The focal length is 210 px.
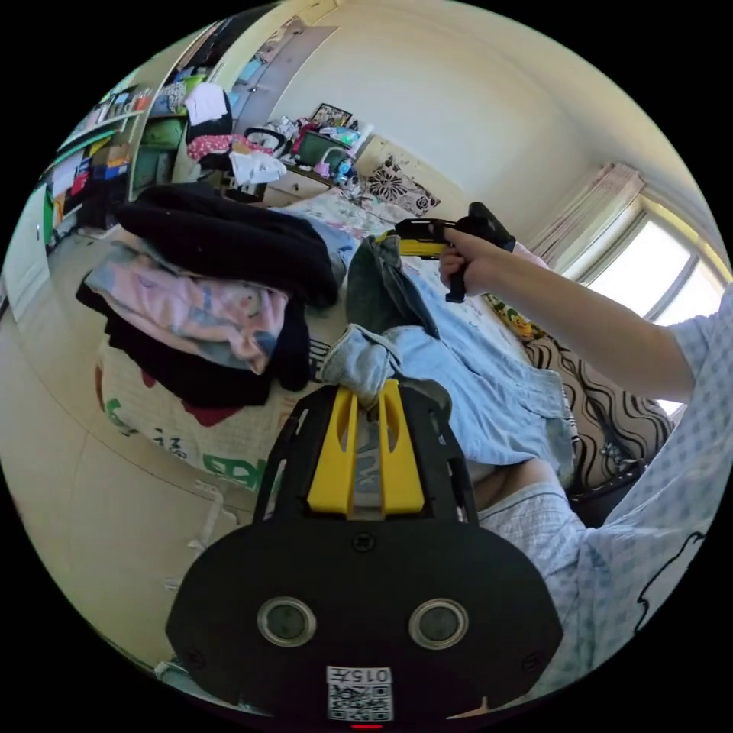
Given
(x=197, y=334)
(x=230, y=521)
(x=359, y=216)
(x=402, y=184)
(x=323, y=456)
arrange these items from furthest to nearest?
(x=402, y=184)
(x=359, y=216)
(x=230, y=521)
(x=197, y=334)
(x=323, y=456)

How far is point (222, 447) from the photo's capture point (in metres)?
0.261

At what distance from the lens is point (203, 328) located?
195 millimetres

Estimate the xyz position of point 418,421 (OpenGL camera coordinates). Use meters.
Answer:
(0.021, -0.020, -0.090)

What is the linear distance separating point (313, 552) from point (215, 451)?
0.314 metres

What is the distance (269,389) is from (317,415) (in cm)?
21.9

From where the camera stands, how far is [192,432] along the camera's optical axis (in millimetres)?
235

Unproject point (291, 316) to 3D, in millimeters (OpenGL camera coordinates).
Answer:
(-98, 72, -251)

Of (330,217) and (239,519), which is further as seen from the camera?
(330,217)

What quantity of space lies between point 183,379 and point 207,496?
53.5cm

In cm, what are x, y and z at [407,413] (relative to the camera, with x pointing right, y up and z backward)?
(1.7, -1.8, -9.5)

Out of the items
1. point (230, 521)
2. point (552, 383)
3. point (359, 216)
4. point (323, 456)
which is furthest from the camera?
point (359, 216)

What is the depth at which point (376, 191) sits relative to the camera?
53.66 inches

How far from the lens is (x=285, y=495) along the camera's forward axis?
0.061 meters

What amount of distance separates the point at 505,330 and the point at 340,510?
58.06 inches

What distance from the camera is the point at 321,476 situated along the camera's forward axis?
0.227 ft

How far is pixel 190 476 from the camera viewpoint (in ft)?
1.566

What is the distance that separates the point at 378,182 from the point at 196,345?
193.1cm

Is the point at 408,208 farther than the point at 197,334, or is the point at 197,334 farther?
the point at 408,208

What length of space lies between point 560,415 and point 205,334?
45.36 inches

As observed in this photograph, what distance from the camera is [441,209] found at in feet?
5.207

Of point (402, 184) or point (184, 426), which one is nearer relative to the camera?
point (184, 426)

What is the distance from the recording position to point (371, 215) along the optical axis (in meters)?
1.166
